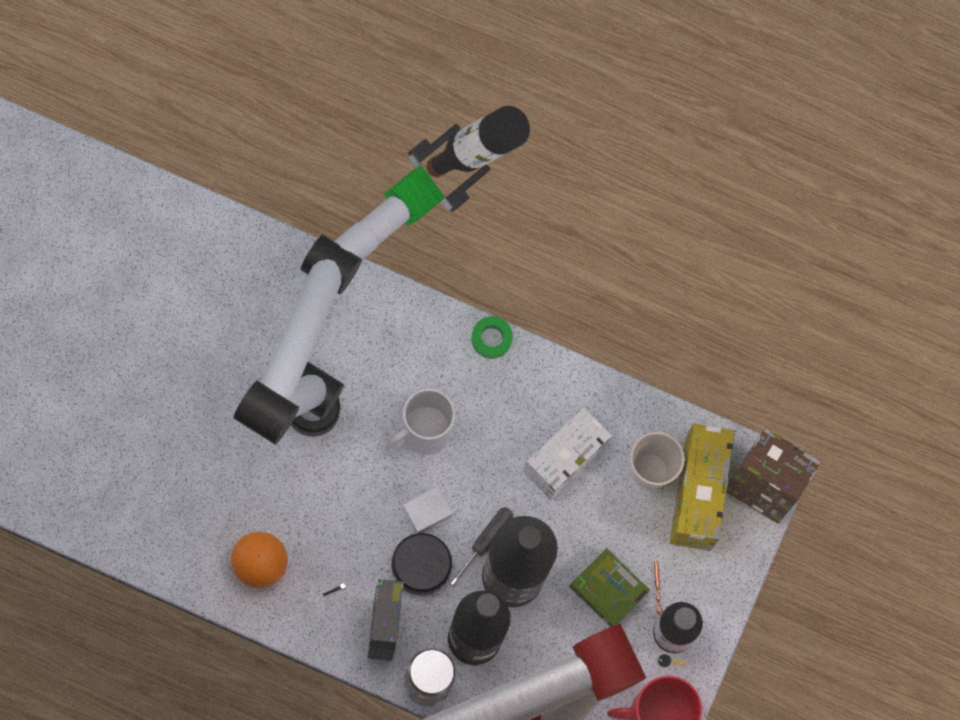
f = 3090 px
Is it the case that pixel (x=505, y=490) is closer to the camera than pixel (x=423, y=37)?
Yep.
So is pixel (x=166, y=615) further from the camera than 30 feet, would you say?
Nope.
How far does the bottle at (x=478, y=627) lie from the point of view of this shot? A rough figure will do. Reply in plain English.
The photo places the bottle at (x=478, y=627) at a depth of 14 feet.
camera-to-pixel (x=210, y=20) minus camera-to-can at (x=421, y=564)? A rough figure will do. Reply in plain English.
Compared with the can at (x=421, y=564), pixel (x=210, y=20) is farther from the lens by 3 feet.
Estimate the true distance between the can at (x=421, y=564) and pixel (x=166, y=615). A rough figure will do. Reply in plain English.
Pixel (x=166, y=615) lies at a distance from the can at (x=421, y=564) of about 3 feet.
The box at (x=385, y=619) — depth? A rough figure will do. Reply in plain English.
The estimated depth of the box at (x=385, y=619) from the camera is 14 feet.
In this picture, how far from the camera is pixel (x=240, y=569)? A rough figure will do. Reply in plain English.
The depth at pixel (x=240, y=569) is 14 feet.
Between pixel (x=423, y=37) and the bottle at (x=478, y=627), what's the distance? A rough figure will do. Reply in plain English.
distance from pixel (x=423, y=37) to the bottle at (x=478, y=627) is roughly 5 feet
